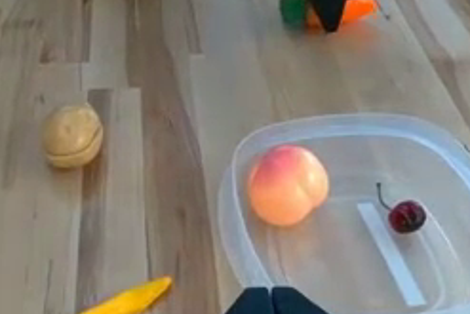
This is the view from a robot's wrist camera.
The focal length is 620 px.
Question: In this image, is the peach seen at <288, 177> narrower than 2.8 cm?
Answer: No

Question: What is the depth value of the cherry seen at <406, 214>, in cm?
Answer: 41.0 cm

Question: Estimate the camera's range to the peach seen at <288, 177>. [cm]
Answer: 40.5 cm

